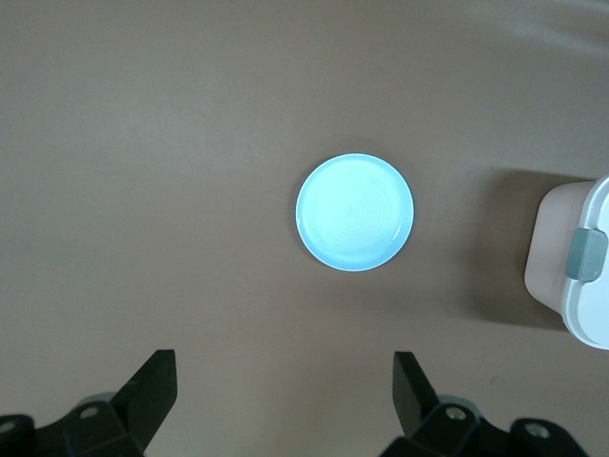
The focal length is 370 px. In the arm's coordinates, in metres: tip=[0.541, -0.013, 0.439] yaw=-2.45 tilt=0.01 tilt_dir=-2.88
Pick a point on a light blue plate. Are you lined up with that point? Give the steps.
Light blue plate: pixel (354, 205)
Spot straight below the gripper: (298, 245)
Offset right in the image ≈ 0.091 m
Offset up in the image ≈ 0.065 m
Image right, in the arm's axes = (cos(yaw), sin(yaw)) = (cos(-2.45), sin(-2.45)) = (-0.770, -0.638)
Image up, in the arm's axes = (-sin(yaw), cos(yaw)) = (0.638, -0.770)
Move = offset right * image right + offset up * image up = 0.091 * (-0.770, -0.638) + 0.065 * (0.638, -0.770) = (-0.029, -0.108) m
New position = tip + move = (0.541, -0.013) + (-0.029, -0.108) = (0.512, -0.121) m
Length of the move = sqrt((-0.029)^2 + (-0.108)^2) = 0.112 m
Lined up (within 0.02 m)? 0.112 >= 0.02, so no
